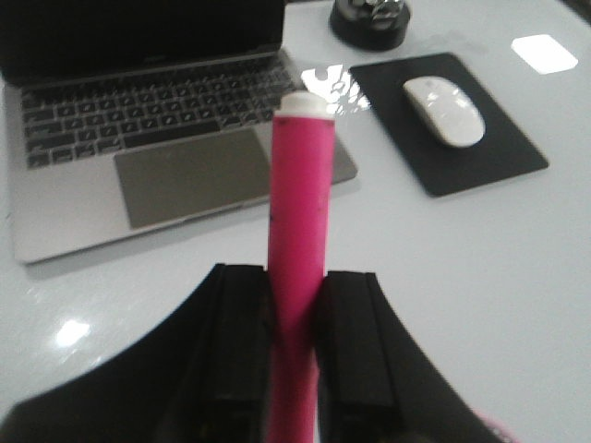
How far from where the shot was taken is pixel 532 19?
28.28 inches

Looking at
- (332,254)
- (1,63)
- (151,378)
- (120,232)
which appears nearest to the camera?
(151,378)

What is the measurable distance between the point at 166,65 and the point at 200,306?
0.46m

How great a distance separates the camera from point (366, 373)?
0.08 metres

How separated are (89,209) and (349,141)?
0.876ft

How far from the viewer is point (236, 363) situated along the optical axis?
0.08m

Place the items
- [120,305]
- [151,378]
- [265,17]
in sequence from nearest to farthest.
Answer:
[151,378], [120,305], [265,17]

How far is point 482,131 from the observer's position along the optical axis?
1.654 ft

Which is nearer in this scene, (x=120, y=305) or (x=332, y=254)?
(x=120, y=305)

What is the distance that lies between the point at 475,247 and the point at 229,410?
39.9 centimetres

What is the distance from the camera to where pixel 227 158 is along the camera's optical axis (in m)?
0.44

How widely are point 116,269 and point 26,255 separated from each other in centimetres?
6.7

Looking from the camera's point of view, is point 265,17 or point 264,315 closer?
point 264,315

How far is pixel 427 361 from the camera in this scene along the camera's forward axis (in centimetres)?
8.3

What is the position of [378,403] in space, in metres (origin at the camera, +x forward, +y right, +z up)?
(0.072, 0.013, -0.032)

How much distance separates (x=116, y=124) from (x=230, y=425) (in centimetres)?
42.1

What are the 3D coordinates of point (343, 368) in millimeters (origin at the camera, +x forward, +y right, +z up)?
(80, 8, -29)

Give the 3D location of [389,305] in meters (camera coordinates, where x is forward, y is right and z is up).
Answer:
(0.100, 0.020, -0.023)

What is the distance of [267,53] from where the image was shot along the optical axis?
0.55 metres

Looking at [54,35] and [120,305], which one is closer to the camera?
[120,305]

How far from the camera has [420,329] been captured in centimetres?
37.1

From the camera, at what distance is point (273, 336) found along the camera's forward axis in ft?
0.36
